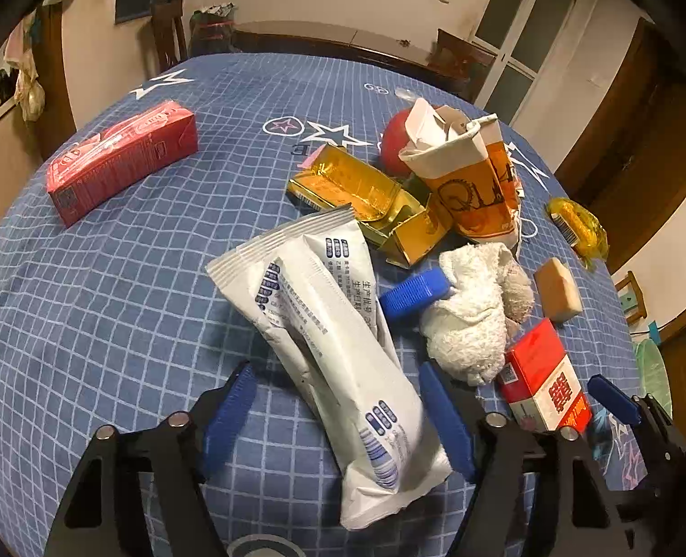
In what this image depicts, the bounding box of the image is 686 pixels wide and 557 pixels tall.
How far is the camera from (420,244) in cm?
15.8

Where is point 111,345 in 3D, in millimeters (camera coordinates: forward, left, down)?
(104, 119, 33)

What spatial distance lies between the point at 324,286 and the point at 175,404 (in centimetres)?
8.8

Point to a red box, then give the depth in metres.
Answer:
(120, 159), 0.145 metres

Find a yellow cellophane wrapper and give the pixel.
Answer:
(579, 227)

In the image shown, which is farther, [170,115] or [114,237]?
[170,115]

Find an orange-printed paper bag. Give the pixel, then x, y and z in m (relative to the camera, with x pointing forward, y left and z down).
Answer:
(470, 186), at (0.146, -0.075, -0.055)

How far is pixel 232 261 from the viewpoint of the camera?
0.10 meters

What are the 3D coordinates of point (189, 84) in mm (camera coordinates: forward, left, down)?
(287, 219, -286)

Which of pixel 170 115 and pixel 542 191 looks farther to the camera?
pixel 542 191

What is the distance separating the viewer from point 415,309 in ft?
0.40

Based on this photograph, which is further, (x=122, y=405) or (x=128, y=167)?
(x=128, y=167)

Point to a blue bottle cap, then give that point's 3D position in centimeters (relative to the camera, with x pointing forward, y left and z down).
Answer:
(413, 295), at (12.2, -3.1, 0.7)

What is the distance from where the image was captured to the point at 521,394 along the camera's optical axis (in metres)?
0.12

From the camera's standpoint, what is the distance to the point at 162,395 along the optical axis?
3.95 inches

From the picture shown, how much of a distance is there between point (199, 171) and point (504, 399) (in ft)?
0.86

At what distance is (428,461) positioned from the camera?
8.7 centimetres

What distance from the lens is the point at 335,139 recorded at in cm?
24.4

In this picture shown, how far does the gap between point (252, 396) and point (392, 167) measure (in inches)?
7.25

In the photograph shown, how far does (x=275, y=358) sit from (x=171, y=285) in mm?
71

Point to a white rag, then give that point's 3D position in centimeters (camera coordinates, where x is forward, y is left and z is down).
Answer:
[470,313], at (11.7, -5.8, 1.5)

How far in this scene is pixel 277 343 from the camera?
0.10 metres

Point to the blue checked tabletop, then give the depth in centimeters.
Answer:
[111, 299], 11.6 centimeters
